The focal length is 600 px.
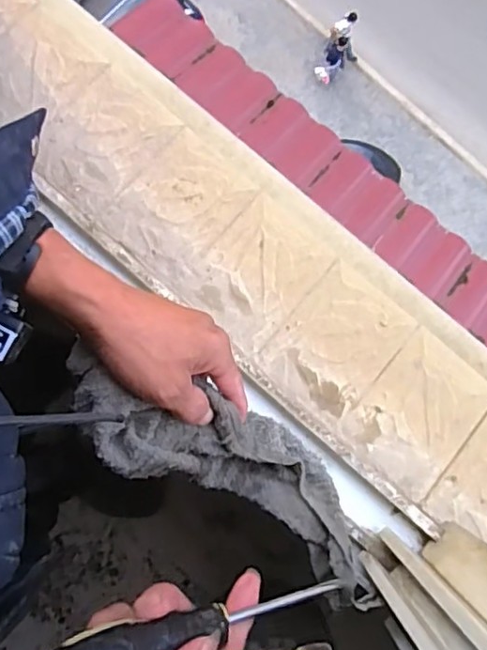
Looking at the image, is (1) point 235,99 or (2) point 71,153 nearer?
(2) point 71,153

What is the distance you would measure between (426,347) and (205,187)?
259 millimetres

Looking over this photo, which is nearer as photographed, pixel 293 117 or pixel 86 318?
pixel 86 318

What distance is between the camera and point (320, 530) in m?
0.500

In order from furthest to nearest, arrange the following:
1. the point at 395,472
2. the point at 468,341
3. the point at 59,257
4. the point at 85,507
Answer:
the point at 85,507, the point at 468,341, the point at 395,472, the point at 59,257

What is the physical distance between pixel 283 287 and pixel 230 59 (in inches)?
38.12

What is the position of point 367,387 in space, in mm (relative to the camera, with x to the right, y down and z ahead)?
(114, 57, 561)

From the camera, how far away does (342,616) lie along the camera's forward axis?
1.305 m

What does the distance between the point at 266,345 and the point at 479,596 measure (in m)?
0.254

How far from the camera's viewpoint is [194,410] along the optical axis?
0.438 metres

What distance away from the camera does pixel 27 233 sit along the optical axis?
1.222 ft

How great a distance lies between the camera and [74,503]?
1.261m

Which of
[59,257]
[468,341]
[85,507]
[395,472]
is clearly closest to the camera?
[59,257]

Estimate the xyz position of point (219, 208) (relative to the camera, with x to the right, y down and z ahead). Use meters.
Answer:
(-0.024, -0.113, 0.569)

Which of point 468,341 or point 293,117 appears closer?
point 468,341

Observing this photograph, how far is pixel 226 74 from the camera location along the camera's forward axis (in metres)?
1.334

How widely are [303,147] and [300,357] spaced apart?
0.887 m

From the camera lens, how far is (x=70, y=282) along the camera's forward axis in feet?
1.253

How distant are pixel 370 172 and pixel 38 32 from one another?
0.918 meters

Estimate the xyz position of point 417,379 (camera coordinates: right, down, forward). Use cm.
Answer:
(16.1, 4.9, 56.3)

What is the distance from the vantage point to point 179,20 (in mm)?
1353

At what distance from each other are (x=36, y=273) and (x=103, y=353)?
0.228 ft

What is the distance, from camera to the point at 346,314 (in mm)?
566
